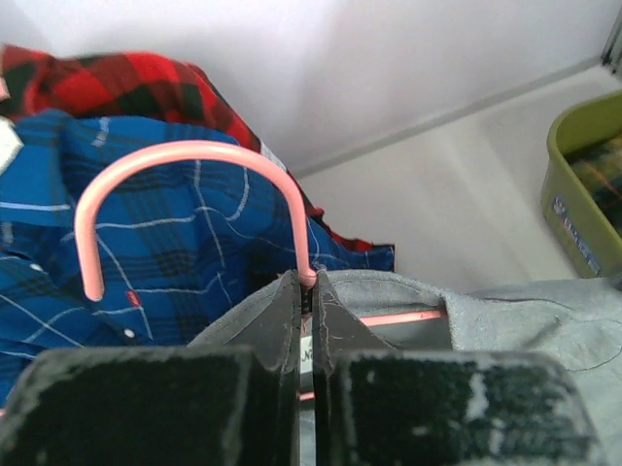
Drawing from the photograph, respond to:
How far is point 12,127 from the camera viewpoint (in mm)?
280

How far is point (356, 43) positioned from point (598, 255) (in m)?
0.474

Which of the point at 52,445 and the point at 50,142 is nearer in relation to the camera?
the point at 52,445

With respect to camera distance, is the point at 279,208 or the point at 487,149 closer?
the point at 279,208

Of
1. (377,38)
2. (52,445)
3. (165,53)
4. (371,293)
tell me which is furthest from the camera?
(377,38)

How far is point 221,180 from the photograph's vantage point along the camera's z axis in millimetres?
345

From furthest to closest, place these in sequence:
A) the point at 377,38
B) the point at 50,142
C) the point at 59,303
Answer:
1. the point at 377,38
2. the point at 59,303
3. the point at 50,142

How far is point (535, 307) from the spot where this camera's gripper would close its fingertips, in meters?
0.134

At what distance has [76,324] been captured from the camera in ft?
1.490

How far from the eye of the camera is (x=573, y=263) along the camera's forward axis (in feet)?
1.834

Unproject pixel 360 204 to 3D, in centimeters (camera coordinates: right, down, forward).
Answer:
(9.0, -5.7, 74.1)

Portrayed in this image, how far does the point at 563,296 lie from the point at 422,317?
0.097 meters

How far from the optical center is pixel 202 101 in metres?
0.388

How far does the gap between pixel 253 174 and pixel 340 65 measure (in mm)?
373

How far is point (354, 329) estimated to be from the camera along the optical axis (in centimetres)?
8.9

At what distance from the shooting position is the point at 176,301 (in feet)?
1.455

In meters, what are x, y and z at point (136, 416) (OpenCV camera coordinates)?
(-0.015, 0.015, 0.031)

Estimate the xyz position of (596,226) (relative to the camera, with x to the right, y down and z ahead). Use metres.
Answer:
(0.341, -0.008, 0.451)

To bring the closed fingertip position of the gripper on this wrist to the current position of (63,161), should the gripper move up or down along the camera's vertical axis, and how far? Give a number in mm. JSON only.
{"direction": "up", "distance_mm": 74}

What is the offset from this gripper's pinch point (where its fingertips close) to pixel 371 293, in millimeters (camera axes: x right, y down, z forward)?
(30, 10, 31)

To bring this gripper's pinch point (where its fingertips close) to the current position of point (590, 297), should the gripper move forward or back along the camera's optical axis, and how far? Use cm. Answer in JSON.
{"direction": "forward", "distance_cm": 6.5}

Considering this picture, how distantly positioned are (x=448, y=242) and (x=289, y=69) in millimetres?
400

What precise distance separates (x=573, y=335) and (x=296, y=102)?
591 mm

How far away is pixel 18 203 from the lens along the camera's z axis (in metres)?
0.274

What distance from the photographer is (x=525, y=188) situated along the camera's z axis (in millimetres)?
664

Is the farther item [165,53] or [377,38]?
[377,38]

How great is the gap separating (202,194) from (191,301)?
150 millimetres
